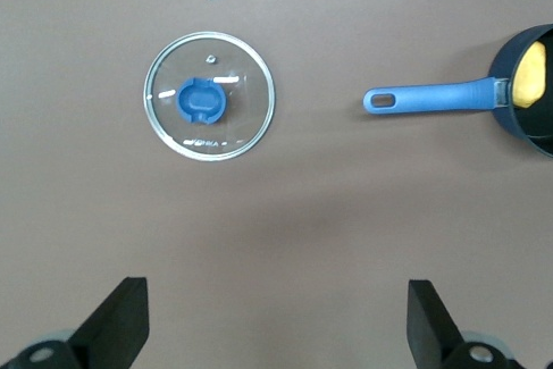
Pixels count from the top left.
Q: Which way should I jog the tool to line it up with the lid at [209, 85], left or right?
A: Going by the photo, left.
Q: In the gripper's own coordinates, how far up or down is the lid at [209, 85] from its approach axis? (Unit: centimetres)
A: You'd move 7.3 cm up.
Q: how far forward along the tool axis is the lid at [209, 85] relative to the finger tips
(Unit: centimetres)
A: About 39.2 cm, forward only.
